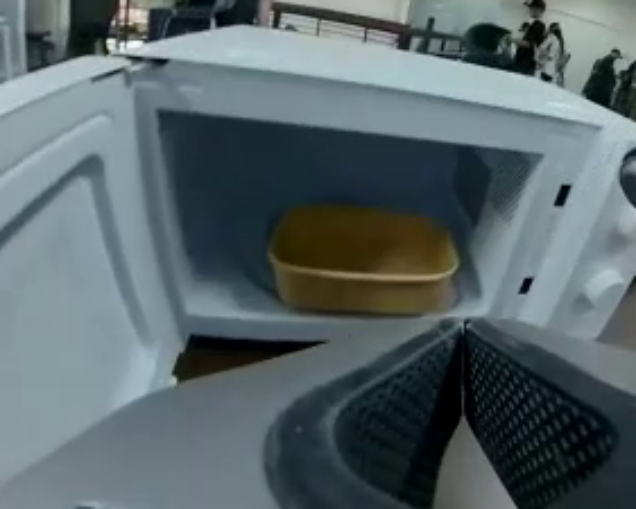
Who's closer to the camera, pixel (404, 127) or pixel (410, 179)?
pixel (404, 127)
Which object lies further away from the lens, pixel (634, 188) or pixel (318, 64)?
pixel (318, 64)
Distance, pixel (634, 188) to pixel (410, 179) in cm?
35.5 centimeters
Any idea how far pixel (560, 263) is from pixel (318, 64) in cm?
26.1 centimeters
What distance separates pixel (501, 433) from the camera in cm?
8.8 centimeters
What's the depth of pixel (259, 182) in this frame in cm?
47.9 centimeters
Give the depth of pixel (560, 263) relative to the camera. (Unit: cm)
25.5 centimeters
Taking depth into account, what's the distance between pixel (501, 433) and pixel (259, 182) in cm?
43.7 centimeters
